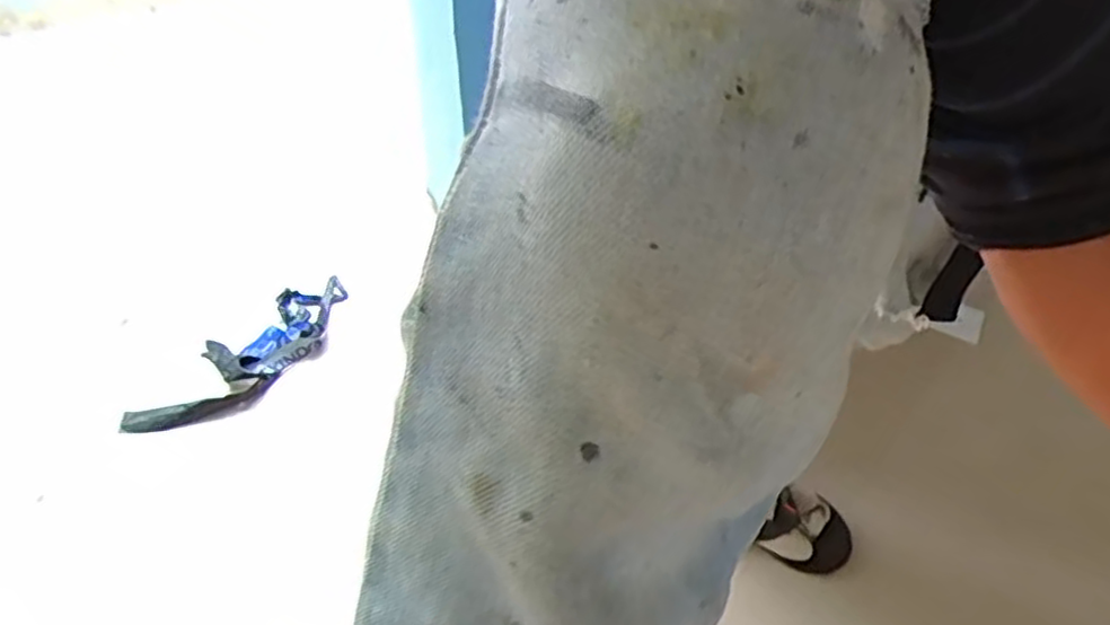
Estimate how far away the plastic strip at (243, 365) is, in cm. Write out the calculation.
Endpoints: (123, 433), (343, 286)
True span ≈ 40.0 cm
Apparent span = sqrt((343 - 123)^2 + (433 - 286)^2) = 265 px
Focal length ≈ 770 px
Distance = focal length * true span / apparent span = 770 * 40.0 / 265 = 116.2 cm
